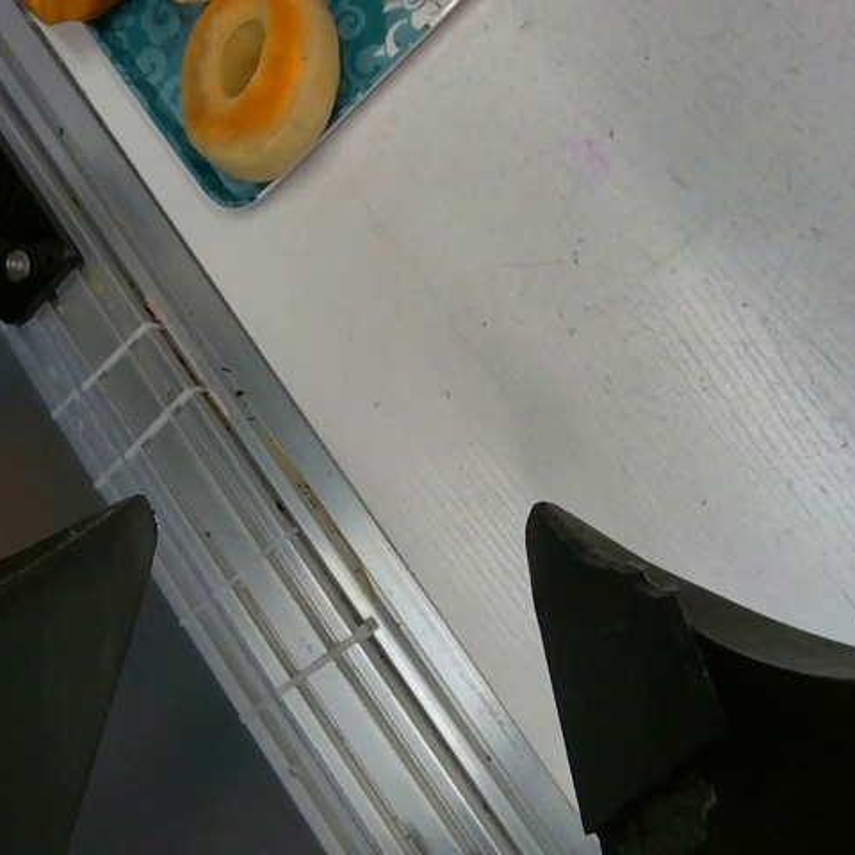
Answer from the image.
How distant is the round pastry near (262,57) from the gripper fingertips?
[A] 0.407 meters
[B] 0.631 meters
[C] 0.262 meters
=> C
How far does the arm still need to advance before the fingertips are even with the teal tray near (143,36)?
[A] 0.490 meters
[B] 0.696 meters
[C] 0.989 meters
[D] 0.345 meters
=> D
how far sideways is the teal tray near (143,36) from the tool tip
[A] left: 0.124 meters
[B] right: 0.124 meters
=> A
